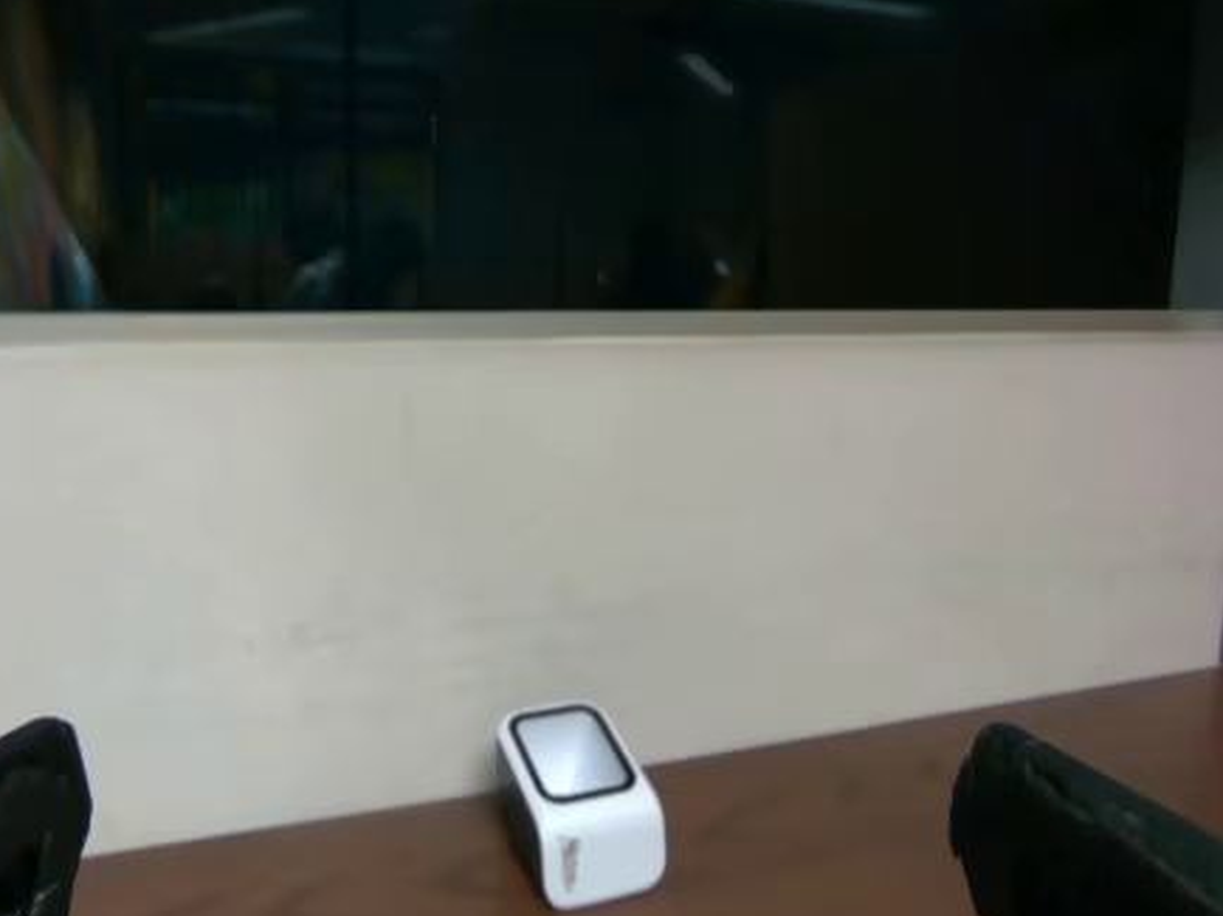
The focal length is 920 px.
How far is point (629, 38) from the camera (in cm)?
71.7
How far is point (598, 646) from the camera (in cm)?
73.9
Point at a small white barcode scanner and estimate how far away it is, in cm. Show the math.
Pixel: (584, 815)
Edge pixels: (563, 705), (601, 899)
Apparent span = sqrt((601 - 563)**2 + (899 - 705)**2) = 198 px
Actual span ~ 13.1 cm
Distance from the camera = focal length * actual span / apparent span = 920 * 13.1 / 198 = 60.9 cm
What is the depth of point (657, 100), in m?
0.732
